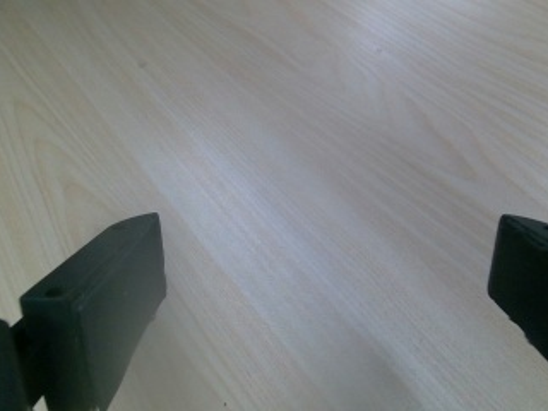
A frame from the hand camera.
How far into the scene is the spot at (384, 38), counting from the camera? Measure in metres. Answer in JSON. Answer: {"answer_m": 0.251}
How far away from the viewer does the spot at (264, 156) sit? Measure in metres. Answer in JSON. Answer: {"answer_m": 0.207}
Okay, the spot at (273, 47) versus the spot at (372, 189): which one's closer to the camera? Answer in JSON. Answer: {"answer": "spot at (372, 189)"}
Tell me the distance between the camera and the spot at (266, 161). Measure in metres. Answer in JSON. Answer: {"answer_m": 0.205}
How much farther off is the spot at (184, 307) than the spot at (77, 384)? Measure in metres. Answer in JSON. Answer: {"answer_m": 0.102}
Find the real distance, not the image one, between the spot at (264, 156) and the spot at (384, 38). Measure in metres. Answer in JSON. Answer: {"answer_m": 0.127}
